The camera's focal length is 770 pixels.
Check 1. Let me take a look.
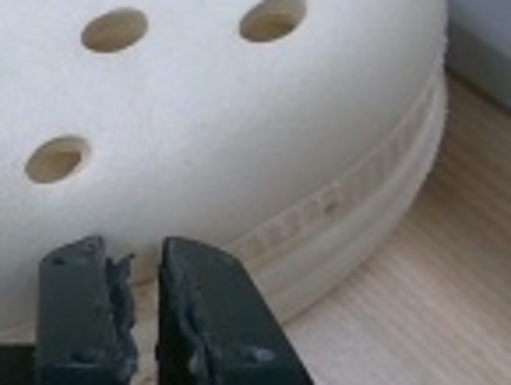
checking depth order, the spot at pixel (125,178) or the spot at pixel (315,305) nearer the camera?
spot at pixel (125,178)
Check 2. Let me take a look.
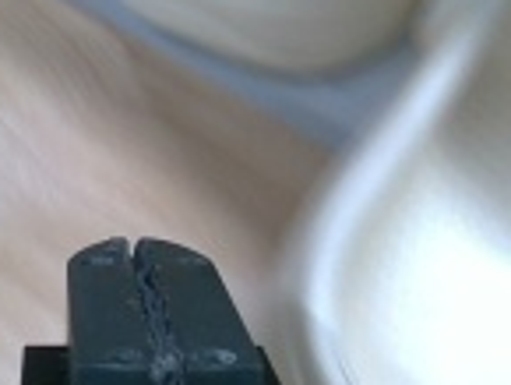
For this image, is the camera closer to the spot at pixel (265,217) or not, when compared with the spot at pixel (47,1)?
yes
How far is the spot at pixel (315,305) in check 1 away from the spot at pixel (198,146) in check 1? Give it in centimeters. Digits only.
6.7
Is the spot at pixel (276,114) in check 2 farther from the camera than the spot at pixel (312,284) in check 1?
yes
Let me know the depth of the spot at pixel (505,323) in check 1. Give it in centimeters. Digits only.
16.3
